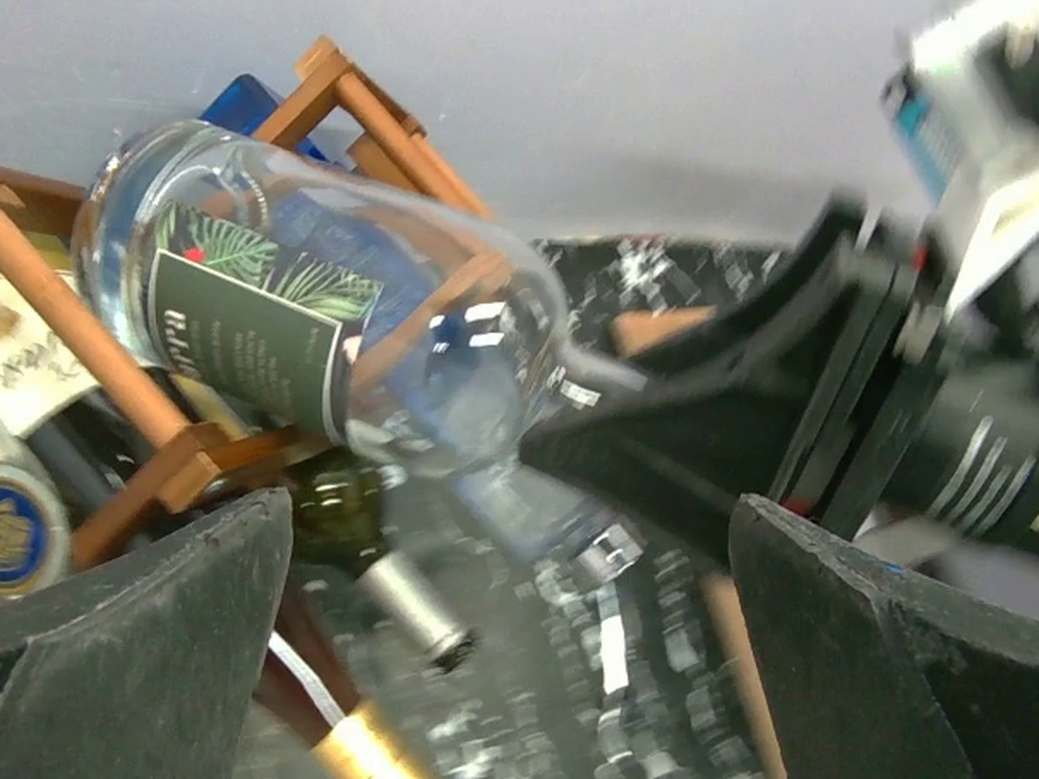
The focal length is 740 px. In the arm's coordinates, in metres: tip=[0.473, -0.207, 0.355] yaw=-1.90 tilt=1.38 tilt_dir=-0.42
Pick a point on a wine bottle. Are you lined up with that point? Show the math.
Wine bottle: at (283, 278)
Where the gripper would land, going straight down: (324, 654)
Gap right in the image ≈ -0.047 m
Gap up in the image ≈ 0.090 m
Image right, in the arm's axes = (cos(yaw), sin(yaw)) = (cos(-1.90), sin(-1.90)) = (-0.323, -0.946)
Image up, in the arm's axes = (-sin(yaw), cos(yaw)) = (0.946, -0.323)
Move = gap right × image right + gap up × image up = -0.047 × (-0.323, -0.946) + 0.090 × (0.946, -0.323) = (0.100, 0.015) m
Goal = tip + move = (0.473, -0.207) + (0.100, 0.015) = (0.573, -0.192) m
Length of the move = √(0.100² + 0.015²) = 0.101 m
Lined up (within 0.02 m)? 0.101 ≥ 0.02, so no
